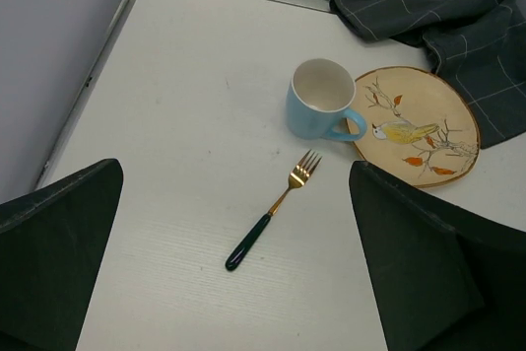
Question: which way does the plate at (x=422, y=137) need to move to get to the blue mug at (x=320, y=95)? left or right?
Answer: left

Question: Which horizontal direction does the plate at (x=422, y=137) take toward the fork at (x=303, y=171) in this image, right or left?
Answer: left

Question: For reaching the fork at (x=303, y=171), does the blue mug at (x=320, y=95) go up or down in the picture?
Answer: down

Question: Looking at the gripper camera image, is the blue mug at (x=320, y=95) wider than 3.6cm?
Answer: Yes

